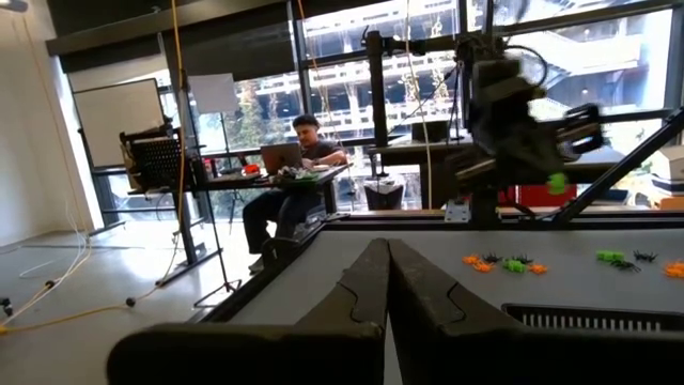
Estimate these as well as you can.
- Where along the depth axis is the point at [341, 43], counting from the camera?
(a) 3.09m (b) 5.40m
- a
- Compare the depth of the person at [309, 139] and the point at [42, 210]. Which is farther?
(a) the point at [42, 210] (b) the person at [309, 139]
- a
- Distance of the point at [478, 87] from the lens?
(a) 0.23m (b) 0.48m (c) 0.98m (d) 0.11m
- b
